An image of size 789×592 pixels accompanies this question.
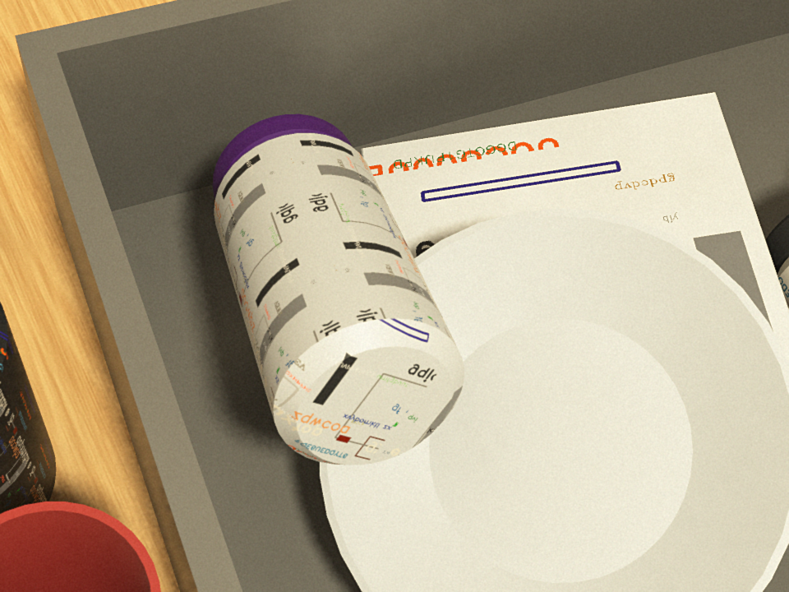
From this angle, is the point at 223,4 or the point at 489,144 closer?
the point at 223,4

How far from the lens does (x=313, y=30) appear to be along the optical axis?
19.92 inches

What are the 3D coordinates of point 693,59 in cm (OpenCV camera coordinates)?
(16.1, -12.7, 65.0)

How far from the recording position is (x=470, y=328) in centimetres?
46.1

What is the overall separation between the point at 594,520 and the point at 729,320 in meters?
0.086

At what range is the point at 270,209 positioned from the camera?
41.5 centimetres

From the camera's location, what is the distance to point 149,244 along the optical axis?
0.557 m

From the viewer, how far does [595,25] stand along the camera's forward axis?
1.921ft

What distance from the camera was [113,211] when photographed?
22.18 inches

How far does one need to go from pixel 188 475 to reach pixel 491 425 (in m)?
0.124

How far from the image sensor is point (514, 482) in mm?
447

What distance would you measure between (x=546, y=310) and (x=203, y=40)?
17.5 centimetres

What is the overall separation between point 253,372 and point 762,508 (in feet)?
0.746

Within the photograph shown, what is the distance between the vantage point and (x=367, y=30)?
52.1 cm

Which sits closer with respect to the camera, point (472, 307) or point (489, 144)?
point (472, 307)

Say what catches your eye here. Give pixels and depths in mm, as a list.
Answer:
- plate [583, 423]: 445 mm

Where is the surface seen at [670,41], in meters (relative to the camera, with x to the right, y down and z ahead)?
(0.143, -0.132, 0.626)

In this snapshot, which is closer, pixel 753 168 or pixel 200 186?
pixel 200 186
